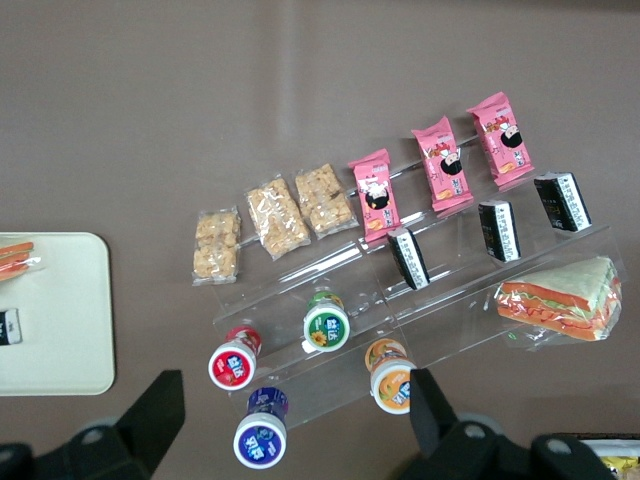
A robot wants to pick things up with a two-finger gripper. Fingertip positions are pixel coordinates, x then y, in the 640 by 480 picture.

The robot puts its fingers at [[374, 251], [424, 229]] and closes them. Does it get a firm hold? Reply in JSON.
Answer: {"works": true}

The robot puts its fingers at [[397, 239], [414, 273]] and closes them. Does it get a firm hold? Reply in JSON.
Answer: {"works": false, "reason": "too_narrow"}

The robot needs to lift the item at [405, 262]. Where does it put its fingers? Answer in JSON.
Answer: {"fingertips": [[387, 263], [424, 250]]}

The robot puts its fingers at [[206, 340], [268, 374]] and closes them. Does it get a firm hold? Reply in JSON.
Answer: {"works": true}

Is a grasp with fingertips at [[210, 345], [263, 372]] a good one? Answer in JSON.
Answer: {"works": true}

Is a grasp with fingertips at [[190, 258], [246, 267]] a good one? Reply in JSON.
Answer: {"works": true}

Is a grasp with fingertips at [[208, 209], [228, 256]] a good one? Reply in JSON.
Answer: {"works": false, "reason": "finger_hits_object"}

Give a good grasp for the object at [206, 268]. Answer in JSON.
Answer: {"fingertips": [[191, 247], [246, 247]]}

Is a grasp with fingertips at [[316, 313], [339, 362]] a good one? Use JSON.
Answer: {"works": false, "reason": "finger_hits_object"}

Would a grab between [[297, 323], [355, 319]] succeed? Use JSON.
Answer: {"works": true}

